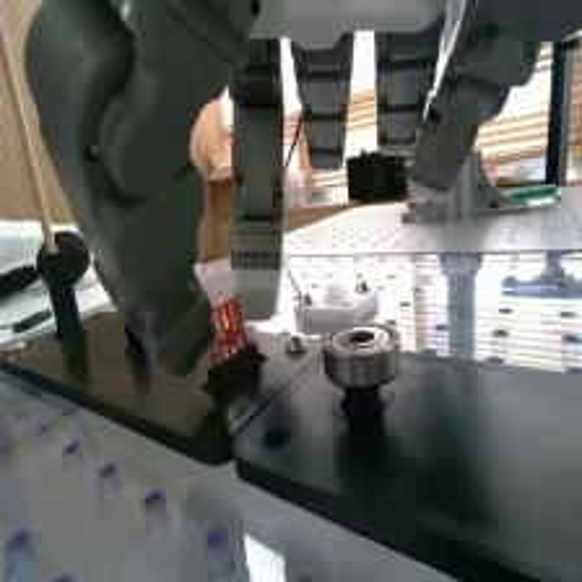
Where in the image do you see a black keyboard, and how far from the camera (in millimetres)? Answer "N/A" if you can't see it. N/A
Any red pcb board in view? Yep.
Farther one, the black holder at (235, 372) or pixel (370, 391)? Answer "N/A" if you can't see it. The black holder at (235, 372).
